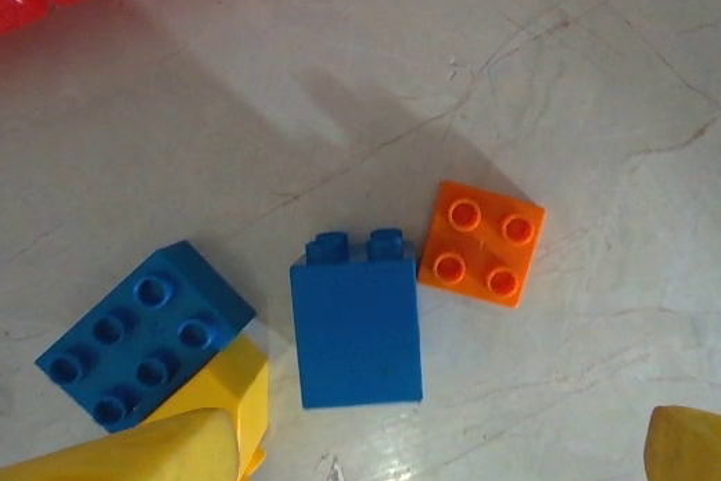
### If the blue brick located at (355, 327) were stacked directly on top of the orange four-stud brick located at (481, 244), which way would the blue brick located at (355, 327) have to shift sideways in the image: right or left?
right

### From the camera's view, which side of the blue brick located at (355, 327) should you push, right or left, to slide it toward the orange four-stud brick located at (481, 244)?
left

